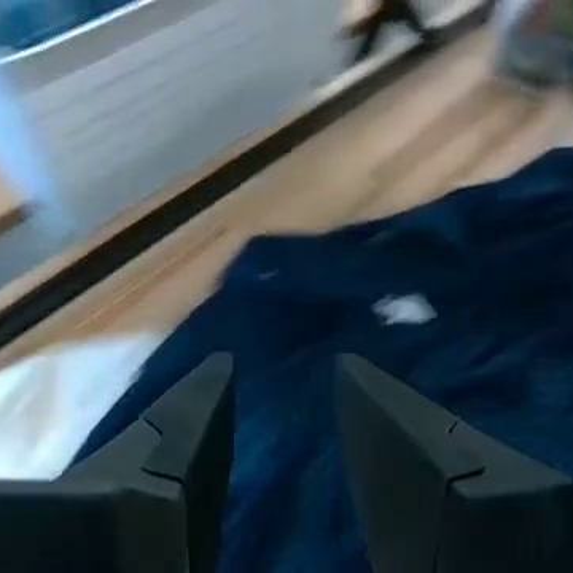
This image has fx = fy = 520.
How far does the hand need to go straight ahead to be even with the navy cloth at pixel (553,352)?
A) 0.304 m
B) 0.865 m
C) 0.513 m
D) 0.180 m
A)
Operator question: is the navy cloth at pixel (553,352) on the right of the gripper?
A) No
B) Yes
B)
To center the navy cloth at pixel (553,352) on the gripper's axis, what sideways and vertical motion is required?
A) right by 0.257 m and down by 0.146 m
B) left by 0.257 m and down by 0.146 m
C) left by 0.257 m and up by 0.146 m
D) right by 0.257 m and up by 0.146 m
A)
